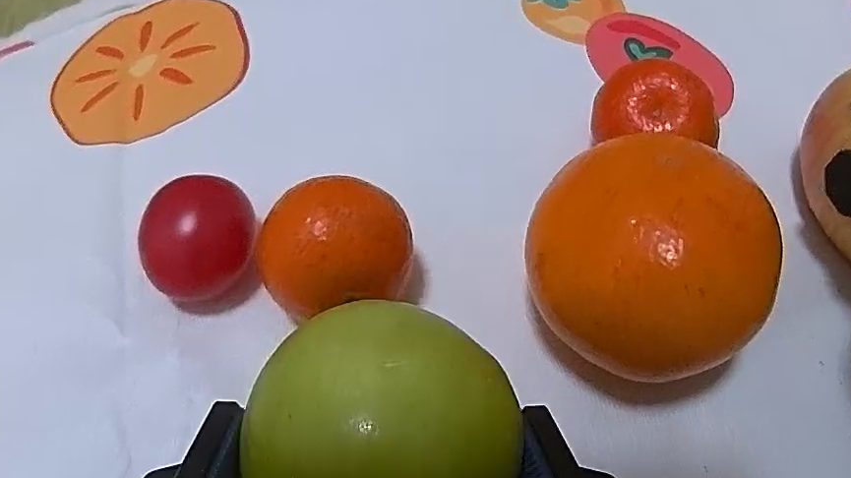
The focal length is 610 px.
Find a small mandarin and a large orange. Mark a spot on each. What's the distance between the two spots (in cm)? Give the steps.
Small mandarin: at (334, 247), depth ≈ 13.2 cm
Large orange: at (654, 254), depth ≈ 11.0 cm
Offset in the image plane ≈ 6.4 cm
Depth offset = 13.2 - 11.0 = 2.2 cm
Straight-line distance = √(offset in the image plane² + depth offset²) = √(6.4² + 2.2²) = 6.8 cm
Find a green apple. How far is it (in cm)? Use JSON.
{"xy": [382, 439], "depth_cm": 8.9}
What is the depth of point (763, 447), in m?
0.130
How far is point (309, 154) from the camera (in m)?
0.183
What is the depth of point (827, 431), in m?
0.130
